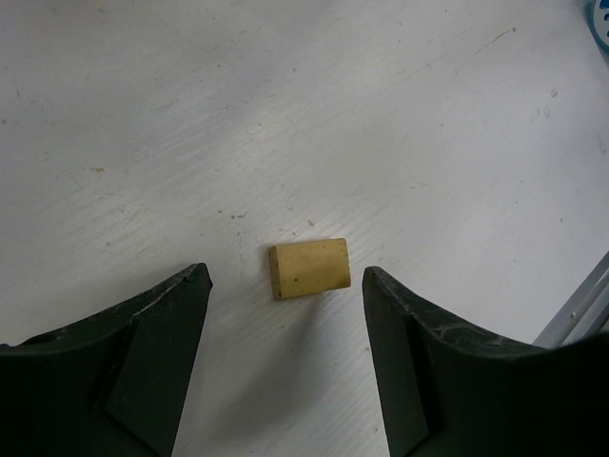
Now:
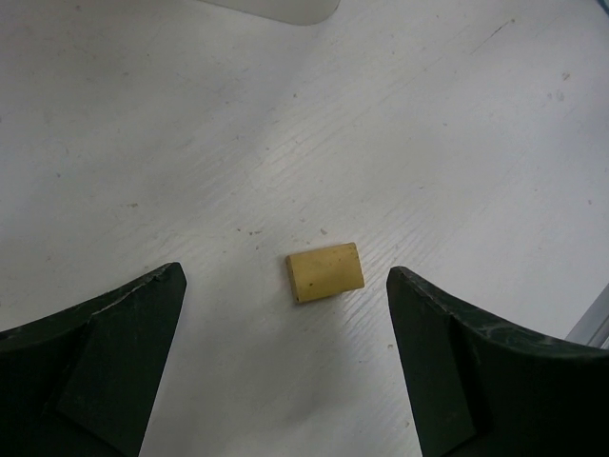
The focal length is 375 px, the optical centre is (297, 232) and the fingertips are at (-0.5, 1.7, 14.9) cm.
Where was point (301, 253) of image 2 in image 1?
[287, 245]
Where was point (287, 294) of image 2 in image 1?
[267, 287]
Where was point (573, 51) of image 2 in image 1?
[562, 70]
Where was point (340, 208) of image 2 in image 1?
[330, 200]
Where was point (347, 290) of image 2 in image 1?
[332, 289]
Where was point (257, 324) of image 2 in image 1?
[231, 317]
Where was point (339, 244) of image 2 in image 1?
[328, 239]
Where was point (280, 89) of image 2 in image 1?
[278, 60]
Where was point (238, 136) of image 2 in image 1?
[228, 106]
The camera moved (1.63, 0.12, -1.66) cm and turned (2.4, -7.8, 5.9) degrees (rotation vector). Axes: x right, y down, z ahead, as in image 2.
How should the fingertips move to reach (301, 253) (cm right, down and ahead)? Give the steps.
In image 1: (287, 245)
Lens distortion: small
With the camera's turn undone = (287, 245) rotated by (-2.4, 7.8, -5.9) degrees = (340, 259)
Shift in x = 340 − 301 = 39 px
Pixels from centre = 340 − 297 = 43 px
Depth = (focal length × move right − pixels from centre × move ahead) ÷ shift = (375 × 1.63 − 43 × (-1.66)) ÷ 39 = (611.25 − (-71.38)) ÷ 39 = 682.63 ÷ 39 = 17.5 cm
Right of the camera = (x − centre x) × depth ÷ focal length = (301 − 297) × 17.5 ÷ 375 = 0.2 cm
Down from the camera = (y − centre y) × depth ÷ focal length = (253 − 232) × 17.5 ÷ 375 = 1.0 cm
Offset = (right, down, depth) − fingertips = (0.2, 1.0, 17.5) − (-0.5, 1.7, 14.9) = (0.7, -0.7, 2.6) cm
Between the fingers? no
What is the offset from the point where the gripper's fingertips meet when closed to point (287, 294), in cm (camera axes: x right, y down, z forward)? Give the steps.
In image 1: (267, 287)
Lens distortion: small
With the camera's turn undone = (267, 287) rotated by (-2.4, 7.8, -5.9) degrees = (325, 303)
Shift in x = 325 − 287 = 38 px
Pixels from centre = 325 − 297 = 28 px
Depth = (focal length × move right − pixels from centre × move ahead) ÷ shift = (375 × 1.63 − 28 × (-1.66)) ÷ 38 = (611.25 − (-46.48)) ÷ 38 = 657.73 ÷ 38 = 17.3 cm
Right of the camera = (x − centre x) × depth ÷ focal length = (287 − 297) × 17.3 ÷ 375 = -0.5 cm
Down from the camera = (y − centre y) × depth ÷ focal length = (294 − 232) × 17.3 ÷ 375 = 2.9 cm
Offset = (right, down, depth) − fingertips = (-0.5, 2.9, 17.3) − (-0.5, 1.7, 14.9) = (0.0, 1.2, 2.4) cm
Between the fingers? no
